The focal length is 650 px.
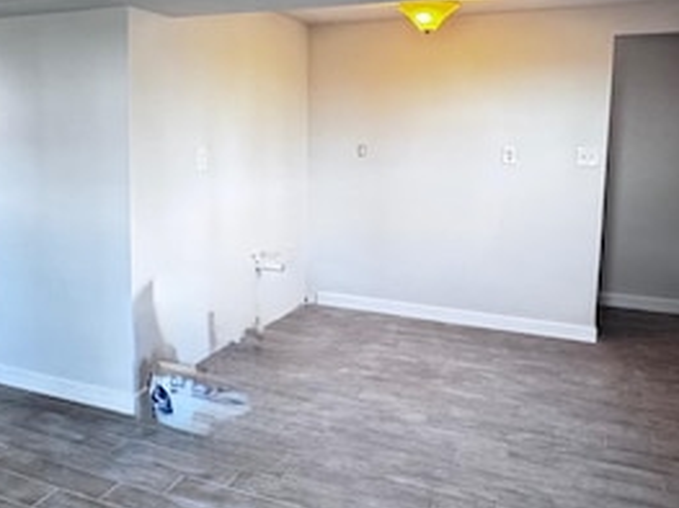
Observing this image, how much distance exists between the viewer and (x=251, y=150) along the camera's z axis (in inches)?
176

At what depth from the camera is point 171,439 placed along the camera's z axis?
323cm

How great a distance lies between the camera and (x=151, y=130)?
3345mm

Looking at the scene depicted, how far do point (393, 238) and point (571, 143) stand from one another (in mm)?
1463

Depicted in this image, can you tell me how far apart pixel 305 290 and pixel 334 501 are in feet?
9.52

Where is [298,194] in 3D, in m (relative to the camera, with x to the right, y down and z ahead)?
(-0.37, -0.50, 5.31)

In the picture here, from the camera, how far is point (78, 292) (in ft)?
11.3

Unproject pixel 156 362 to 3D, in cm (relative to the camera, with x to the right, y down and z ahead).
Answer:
(-102, 58, 353)

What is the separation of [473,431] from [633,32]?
2.86 m

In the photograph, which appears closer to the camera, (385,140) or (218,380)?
(218,380)

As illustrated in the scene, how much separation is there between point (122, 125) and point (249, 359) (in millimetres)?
1793

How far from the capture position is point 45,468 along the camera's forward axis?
114 inches

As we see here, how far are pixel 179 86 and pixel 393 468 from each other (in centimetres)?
226

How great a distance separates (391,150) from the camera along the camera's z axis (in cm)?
518

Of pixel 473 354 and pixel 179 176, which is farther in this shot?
pixel 473 354

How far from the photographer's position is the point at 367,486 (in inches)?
115

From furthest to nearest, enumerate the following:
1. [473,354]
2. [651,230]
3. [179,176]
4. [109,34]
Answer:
1. [651,230]
2. [473,354]
3. [179,176]
4. [109,34]

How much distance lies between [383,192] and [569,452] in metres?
2.52

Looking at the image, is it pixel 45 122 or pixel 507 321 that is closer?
pixel 45 122

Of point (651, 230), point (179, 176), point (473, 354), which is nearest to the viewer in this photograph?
point (179, 176)

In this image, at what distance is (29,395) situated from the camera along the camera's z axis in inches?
142

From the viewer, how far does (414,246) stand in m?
5.26

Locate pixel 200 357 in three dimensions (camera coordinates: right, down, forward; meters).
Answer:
(-0.89, 0.63, 4.08)
